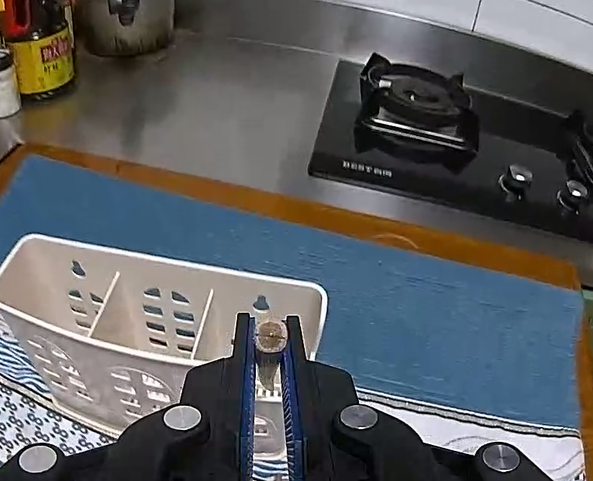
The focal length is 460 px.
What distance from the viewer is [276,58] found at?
90.0 cm

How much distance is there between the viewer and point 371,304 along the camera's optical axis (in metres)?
0.433

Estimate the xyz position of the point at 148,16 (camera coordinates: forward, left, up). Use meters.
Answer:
(0.786, 0.280, 0.432)

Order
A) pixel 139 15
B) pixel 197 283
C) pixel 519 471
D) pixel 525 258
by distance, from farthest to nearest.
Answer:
pixel 139 15 > pixel 525 258 > pixel 197 283 > pixel 519 471

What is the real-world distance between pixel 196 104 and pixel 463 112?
0.443m

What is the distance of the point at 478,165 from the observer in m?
0.702

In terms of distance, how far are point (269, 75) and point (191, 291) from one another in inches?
25.59

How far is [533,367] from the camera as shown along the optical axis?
0.397m

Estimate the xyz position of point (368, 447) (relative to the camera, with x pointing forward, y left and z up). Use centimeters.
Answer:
(7.4, -1.3, -3.6)

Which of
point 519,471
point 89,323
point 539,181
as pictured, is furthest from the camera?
point 539,181

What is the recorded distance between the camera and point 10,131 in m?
0.618

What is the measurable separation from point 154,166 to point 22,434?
15.54 inches

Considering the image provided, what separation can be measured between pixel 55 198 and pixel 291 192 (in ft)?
0.962

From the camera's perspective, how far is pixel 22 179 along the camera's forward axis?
19.46 inches

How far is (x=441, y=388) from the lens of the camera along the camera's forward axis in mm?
381

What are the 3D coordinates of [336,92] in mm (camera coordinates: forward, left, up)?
(817, -75, 269)

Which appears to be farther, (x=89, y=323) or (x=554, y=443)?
(x=554, y=443)

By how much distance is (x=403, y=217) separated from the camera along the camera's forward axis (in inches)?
23.03

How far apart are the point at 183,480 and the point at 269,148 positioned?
0.615 metres

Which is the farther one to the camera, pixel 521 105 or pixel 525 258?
pixel 521 105

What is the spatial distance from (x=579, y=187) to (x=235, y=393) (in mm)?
734

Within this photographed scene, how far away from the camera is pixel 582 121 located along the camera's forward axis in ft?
2.529

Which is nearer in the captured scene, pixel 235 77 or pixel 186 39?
pixel 235 77
